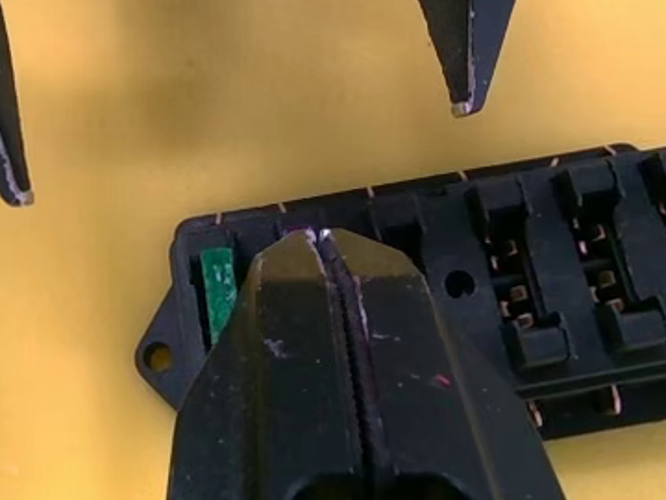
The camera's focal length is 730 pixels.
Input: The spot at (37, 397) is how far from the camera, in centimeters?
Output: Close to 13 centimeters.
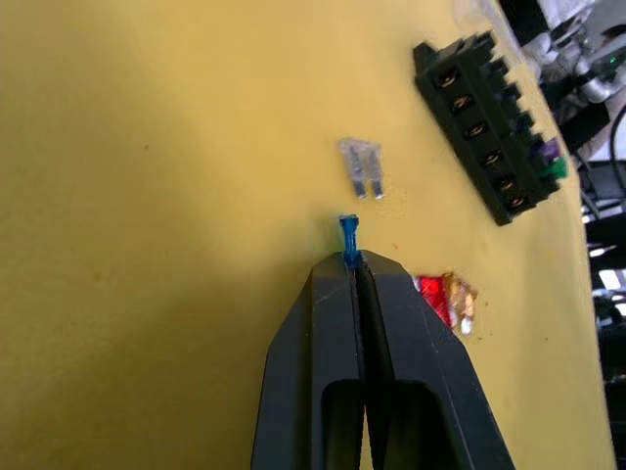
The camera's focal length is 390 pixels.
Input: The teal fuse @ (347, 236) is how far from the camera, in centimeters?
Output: Close to 10 centimeters.
